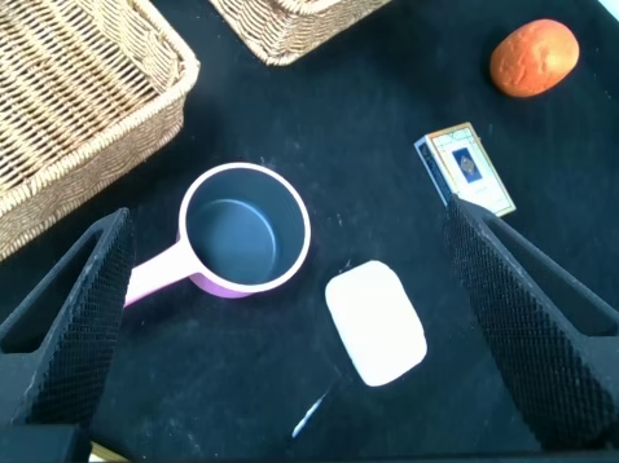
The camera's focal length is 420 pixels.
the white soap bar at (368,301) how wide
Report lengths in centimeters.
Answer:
6.0 cm
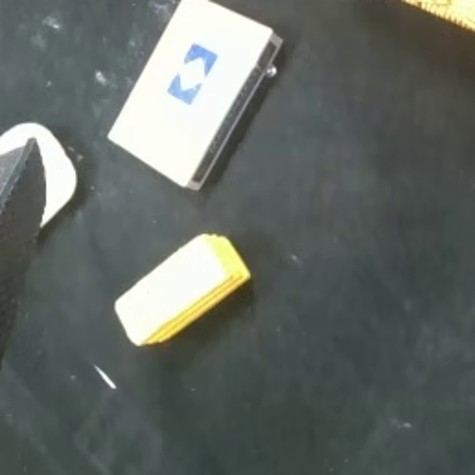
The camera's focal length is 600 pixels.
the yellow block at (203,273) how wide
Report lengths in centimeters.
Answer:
3.2 cm
